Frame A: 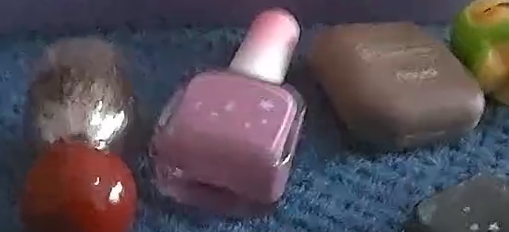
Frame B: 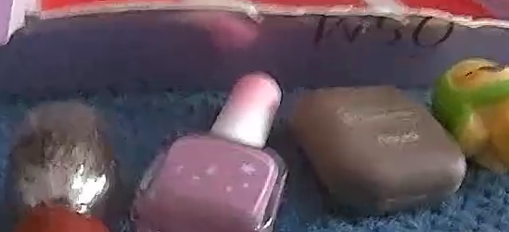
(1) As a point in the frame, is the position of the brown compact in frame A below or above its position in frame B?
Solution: above
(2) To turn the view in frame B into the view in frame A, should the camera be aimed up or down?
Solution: down
